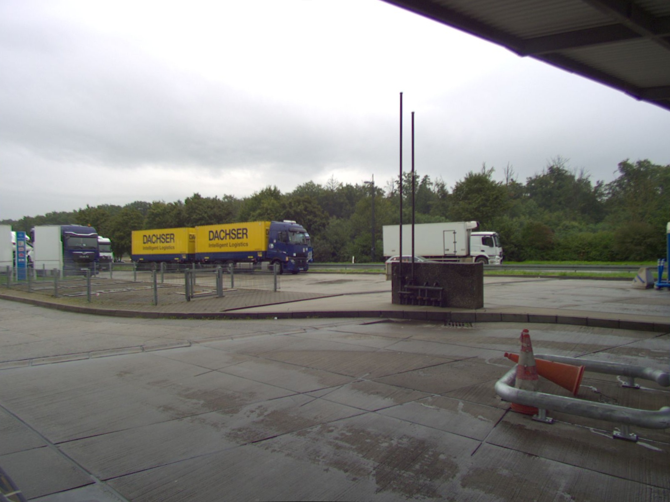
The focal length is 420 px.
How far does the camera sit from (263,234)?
31.4 m

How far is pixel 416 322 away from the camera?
9.46 m

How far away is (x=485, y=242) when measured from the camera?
117 feet

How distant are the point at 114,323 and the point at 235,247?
23.9 m

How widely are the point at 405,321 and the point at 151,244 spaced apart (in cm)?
3409

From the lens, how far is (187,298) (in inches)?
454

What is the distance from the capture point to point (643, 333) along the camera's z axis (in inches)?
298

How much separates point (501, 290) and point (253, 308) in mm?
10330

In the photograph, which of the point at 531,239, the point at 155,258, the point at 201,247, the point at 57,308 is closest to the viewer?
the point at 57,308

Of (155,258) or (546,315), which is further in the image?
(155,258)

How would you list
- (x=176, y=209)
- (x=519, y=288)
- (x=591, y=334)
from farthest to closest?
(x=176, y=209), (x=519, y=288), (x=591, y=334)

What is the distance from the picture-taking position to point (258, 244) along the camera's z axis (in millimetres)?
31640

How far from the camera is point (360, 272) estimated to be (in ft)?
102

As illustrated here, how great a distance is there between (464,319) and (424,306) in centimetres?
113

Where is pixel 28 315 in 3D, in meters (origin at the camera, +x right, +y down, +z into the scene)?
(-8.17, 1.67, 10.66)

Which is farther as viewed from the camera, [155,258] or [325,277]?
[155,258]

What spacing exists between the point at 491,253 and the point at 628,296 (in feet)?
70.6

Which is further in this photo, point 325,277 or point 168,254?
point 168,254

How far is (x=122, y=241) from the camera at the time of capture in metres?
67.2

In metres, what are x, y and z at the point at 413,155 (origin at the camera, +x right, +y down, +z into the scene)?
(1.90, -2.27, 10.37)

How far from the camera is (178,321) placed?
946cm

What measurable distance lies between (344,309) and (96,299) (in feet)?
26.8

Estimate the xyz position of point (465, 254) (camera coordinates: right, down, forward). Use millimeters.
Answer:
(10971, 314, 36190)
